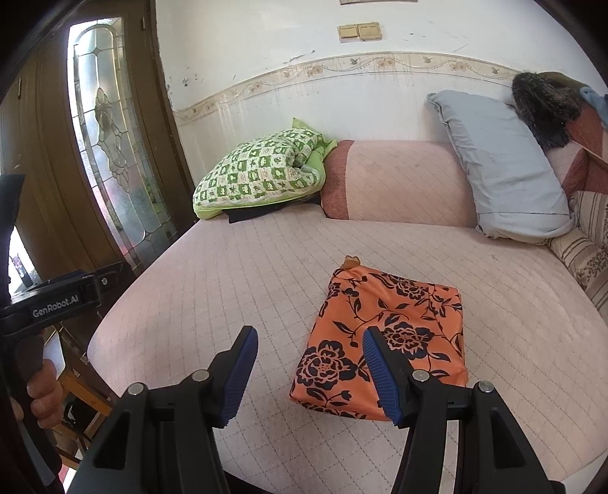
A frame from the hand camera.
Q1. I want to know how far the spot at pixel (243, 301) is from the spot at pixel (461, 407). Measure in m. Just the number.
A1. 0.457

Q2. Tell me whether the spot at pixel (461, 407) is closer to the camera than the spot at pixel (271, 287).
A2. Yes.

Q3. am i right that the spot at pixel (217, 302) is further from camera than the spot at pixel (262, 179)
A3. No.

Q4. what is distance of the spot at pixel (335, 262) to the camera
Measure in m. Just the number.
A4. 0.541

Q5. distance camera the spot at pixel (243, 301)
Measure in m. Just the number.
A5. 0.475

